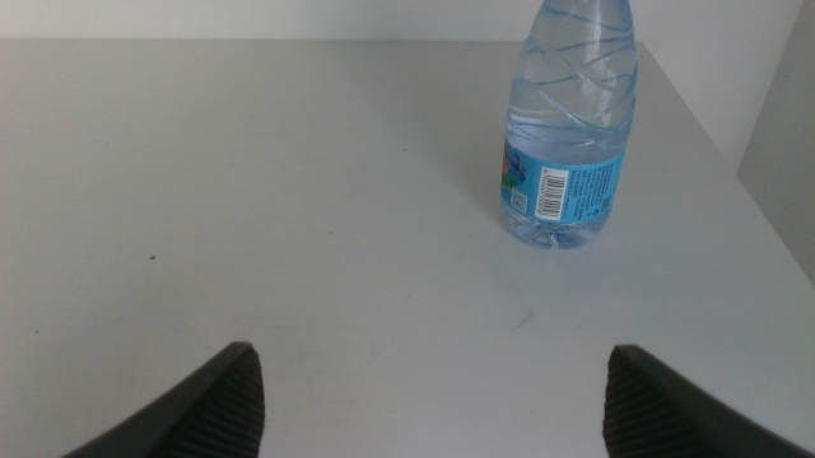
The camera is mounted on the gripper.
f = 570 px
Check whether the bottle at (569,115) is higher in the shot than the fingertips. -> yes
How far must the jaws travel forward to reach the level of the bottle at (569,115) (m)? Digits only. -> 0.193
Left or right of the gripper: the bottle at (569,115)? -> right
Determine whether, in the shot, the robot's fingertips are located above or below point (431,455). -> above
